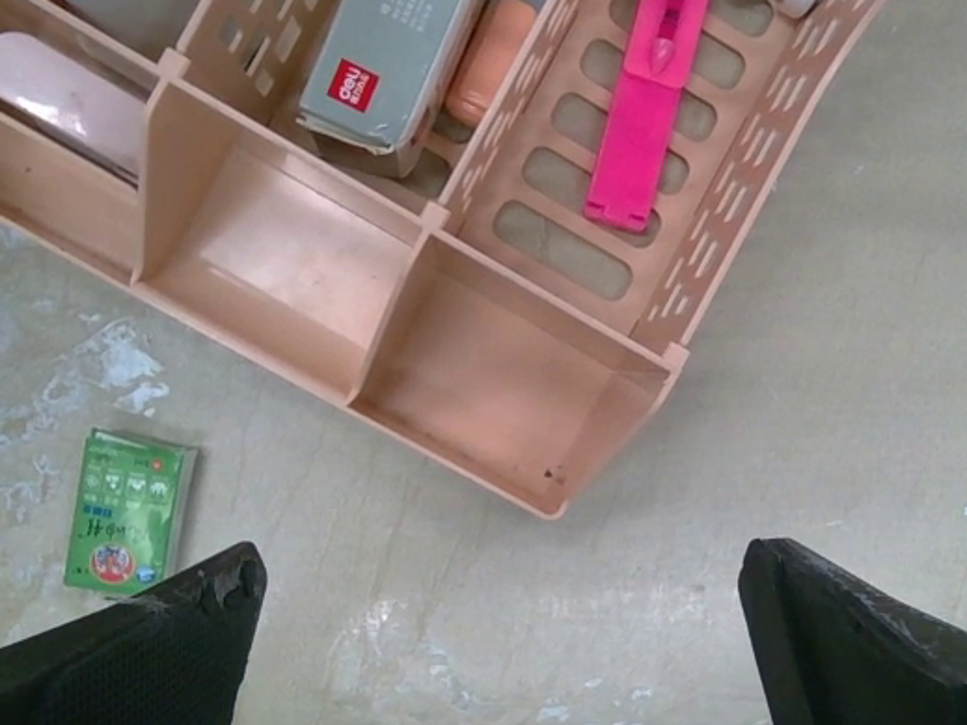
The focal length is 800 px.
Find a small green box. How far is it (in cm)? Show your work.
Location: (133, 489)
Opposite edges: (78, 505), (180, 525)
Size in the image = sqrt((180 - 78)^2 + (525 - 505)^2) = 104 px
True size: about 3.6 cm
Distance = focal length * true size / size in the image = 800 * 3.6 / 104 = 27.7 cm
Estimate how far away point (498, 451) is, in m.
0.32
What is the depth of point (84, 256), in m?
0.27
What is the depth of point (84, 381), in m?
0.30
